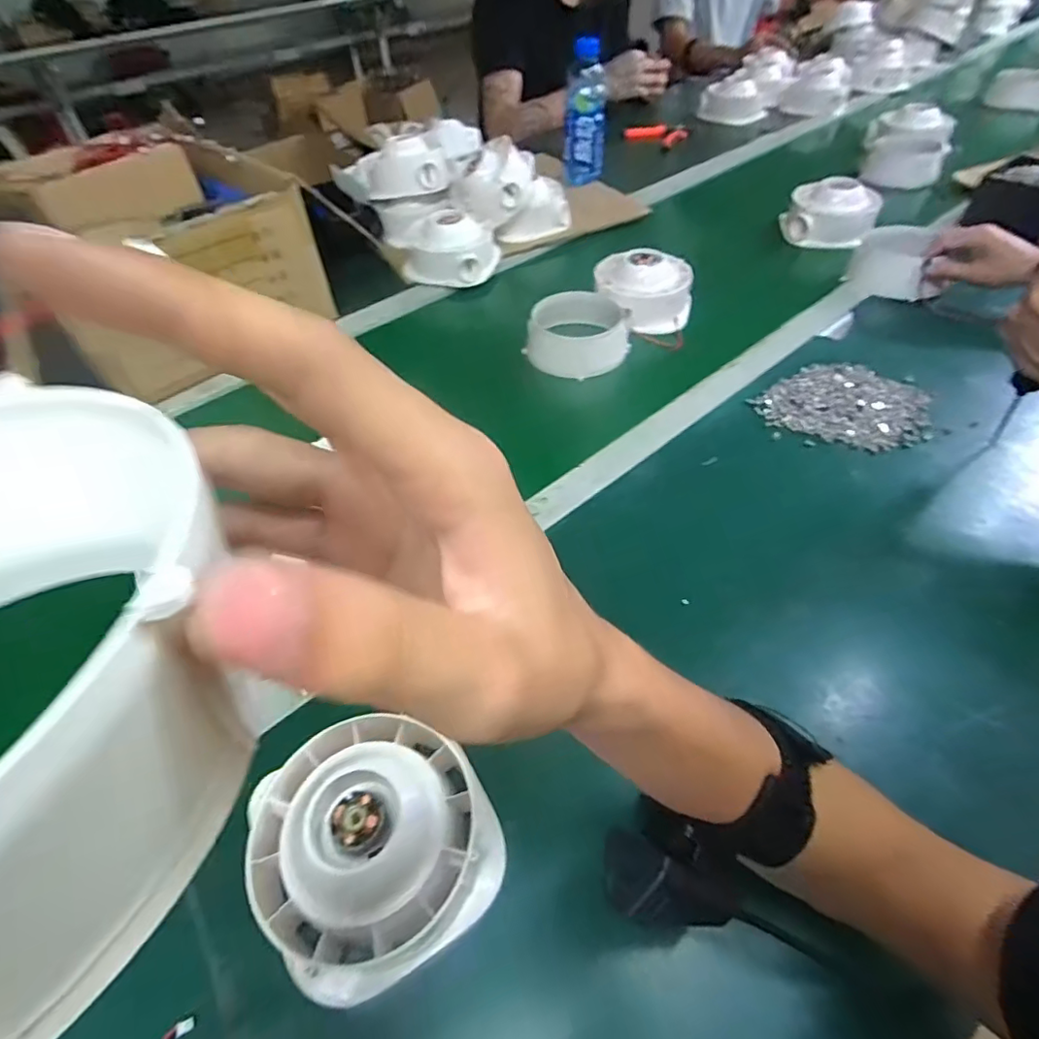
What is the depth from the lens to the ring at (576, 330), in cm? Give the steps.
Edges: (526, 336), (629, 336)
True span across the line of sight ≈ 13.1 cm
Span in the image = 629 − 526 = 103 px
Focal length ≈ 550 px
Depth = focal length × true span / span in the image = 550 × 13.1 / 103 = 70.0 cm
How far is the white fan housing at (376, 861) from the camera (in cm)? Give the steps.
Edges: (256, 924), (481, 783)
True span across the line of sight ≈ 15.5 cm
Span in the image = √((481 − 256)² + (924 − 783)²) = 266 px
Depth = focal length × true span / span in the image = 550 × 15.5 / 266 = 32.0 cm
